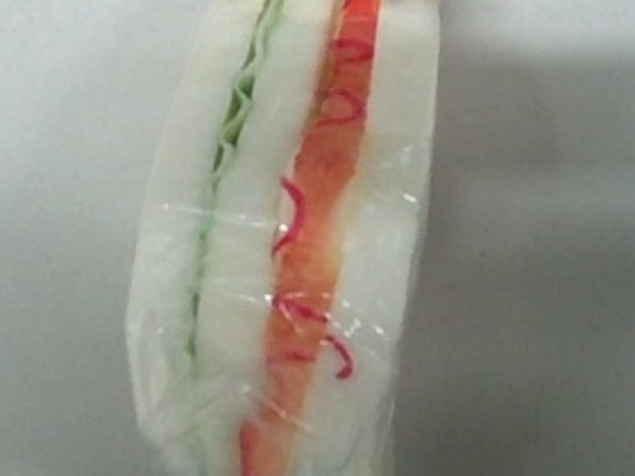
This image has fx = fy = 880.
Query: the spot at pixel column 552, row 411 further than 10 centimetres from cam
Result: yes
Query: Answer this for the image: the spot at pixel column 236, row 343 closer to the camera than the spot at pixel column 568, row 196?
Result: yes
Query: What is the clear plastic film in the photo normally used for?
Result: Wrapping food to keep it fresh
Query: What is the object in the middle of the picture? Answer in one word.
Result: Sandwich
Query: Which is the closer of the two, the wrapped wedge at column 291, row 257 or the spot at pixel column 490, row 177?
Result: the wrapped wedge at column 291, row 257
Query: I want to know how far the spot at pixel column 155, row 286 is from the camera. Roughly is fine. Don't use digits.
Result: fourteen centimetres
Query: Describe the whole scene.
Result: A sandwich wrapped in clear plastic is seen edge-on against a plain grey surface. Between its pale layers of bread are a thin green leafy filling and an orange-red filling with a few curly magenta strands. The image is slightly blurry, and the background is darker on the right.
